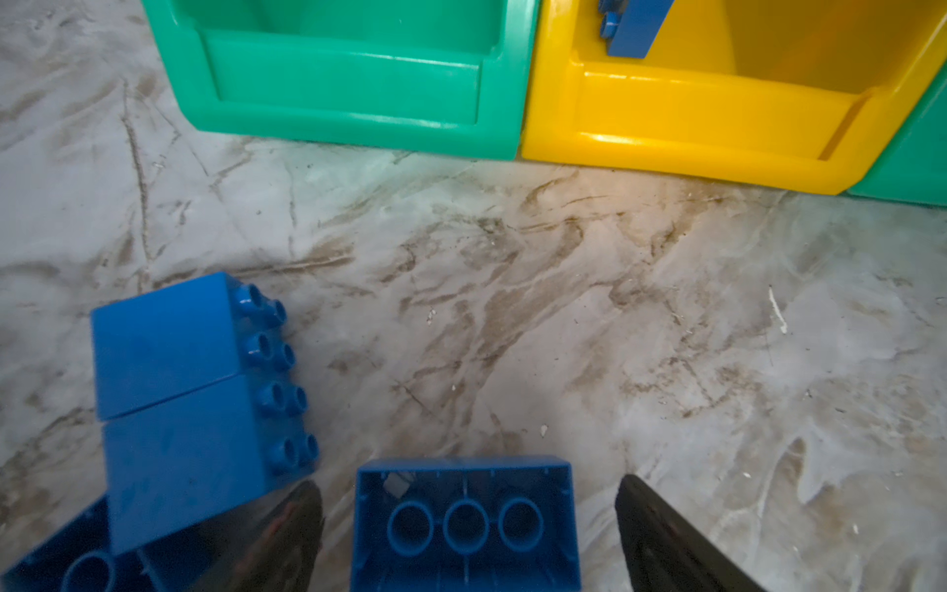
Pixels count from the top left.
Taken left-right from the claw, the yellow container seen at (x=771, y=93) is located 9.7 centimeters right.
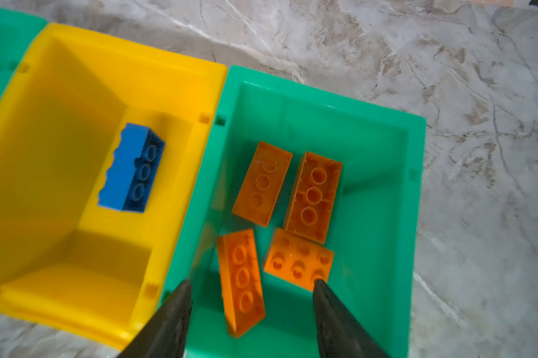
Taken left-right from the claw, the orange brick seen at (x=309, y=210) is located 4.4 centimeters right.
